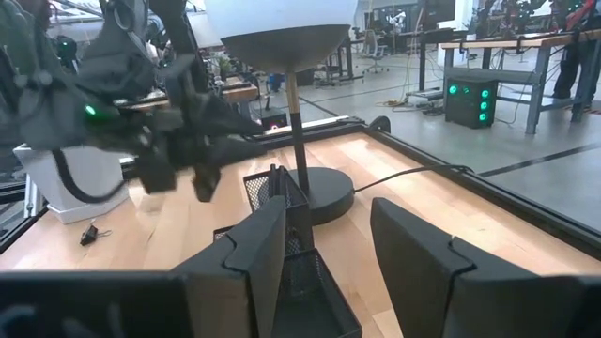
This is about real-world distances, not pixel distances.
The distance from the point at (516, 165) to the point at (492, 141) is 0.564 m.
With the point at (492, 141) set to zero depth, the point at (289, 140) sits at -2.016 m.
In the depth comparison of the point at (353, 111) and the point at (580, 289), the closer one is the point at (580, 289).
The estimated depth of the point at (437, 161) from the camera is 0.555 m.
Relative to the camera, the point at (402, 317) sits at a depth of 0.082 m.
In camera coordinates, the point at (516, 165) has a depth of 2.329 m.
